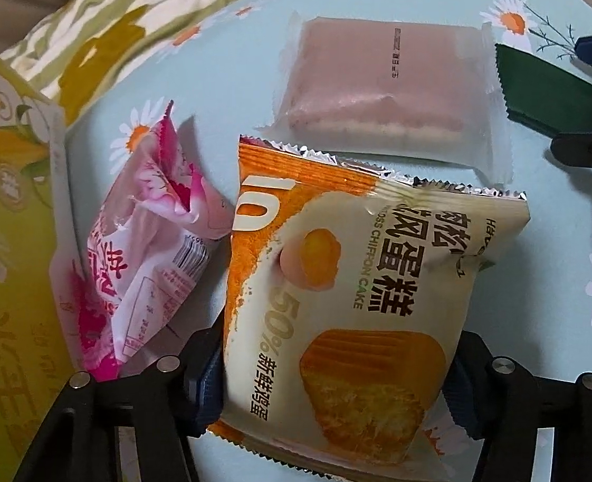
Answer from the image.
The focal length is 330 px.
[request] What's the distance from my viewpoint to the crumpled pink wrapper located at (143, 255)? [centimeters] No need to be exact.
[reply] 10 centimeters.
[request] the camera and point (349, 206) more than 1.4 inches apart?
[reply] Yes.
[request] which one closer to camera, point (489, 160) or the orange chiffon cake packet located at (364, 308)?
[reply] The orange chiffon cake packet located at (364, 308).
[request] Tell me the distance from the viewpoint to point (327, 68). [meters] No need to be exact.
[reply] 0.12 meters.
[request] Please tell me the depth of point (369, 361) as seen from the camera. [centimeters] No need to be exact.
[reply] 8 centimeters.
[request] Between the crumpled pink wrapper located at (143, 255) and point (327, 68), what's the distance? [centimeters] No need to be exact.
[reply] 10 centimeters.
